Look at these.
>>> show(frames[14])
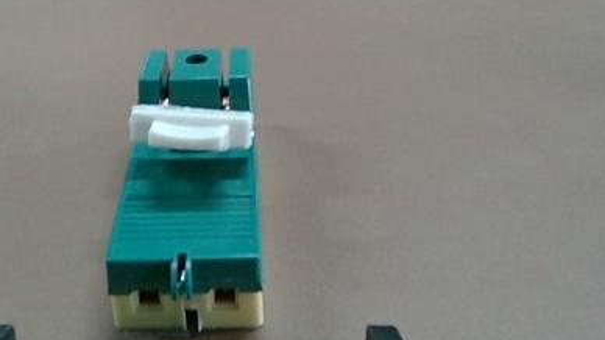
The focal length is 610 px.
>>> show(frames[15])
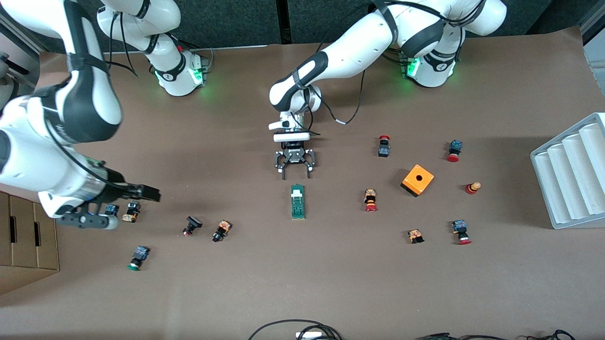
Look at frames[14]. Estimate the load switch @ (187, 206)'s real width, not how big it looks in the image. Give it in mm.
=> 43 mm
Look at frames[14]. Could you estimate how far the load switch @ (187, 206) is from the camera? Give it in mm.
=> 183 mm
